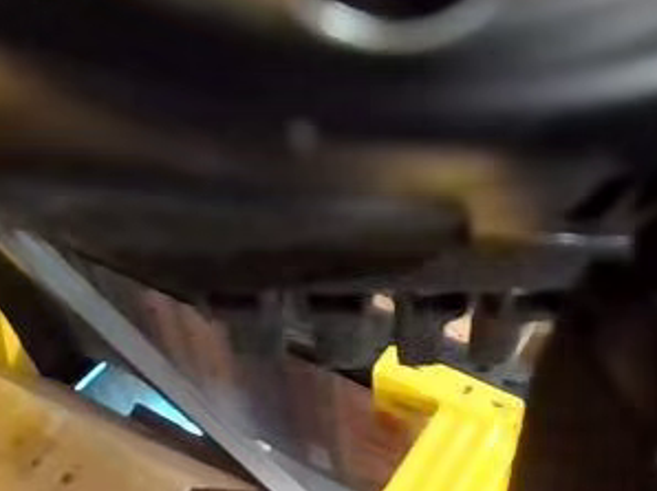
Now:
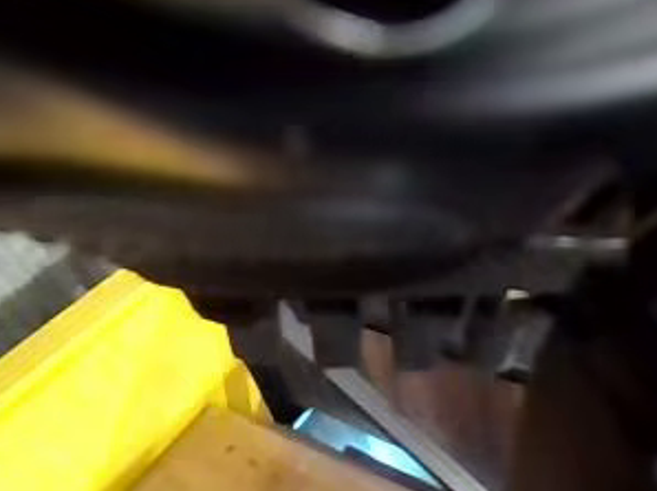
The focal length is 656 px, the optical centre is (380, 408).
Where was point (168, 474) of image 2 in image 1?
out of view
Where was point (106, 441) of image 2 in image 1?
out of view
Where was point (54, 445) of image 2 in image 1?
out of view
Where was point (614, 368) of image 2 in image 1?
on the gripper
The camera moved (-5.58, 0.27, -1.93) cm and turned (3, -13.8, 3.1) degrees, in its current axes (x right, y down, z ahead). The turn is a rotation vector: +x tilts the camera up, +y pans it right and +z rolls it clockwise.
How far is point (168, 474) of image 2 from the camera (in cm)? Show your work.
Same point in image 1: out of view, so can't triangulate
Depth by eye ≈ 59.8 cm
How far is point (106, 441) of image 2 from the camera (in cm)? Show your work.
Same point in image 1: out of view, so can't triangulate
Depth by eye ≈ 56.4 cm
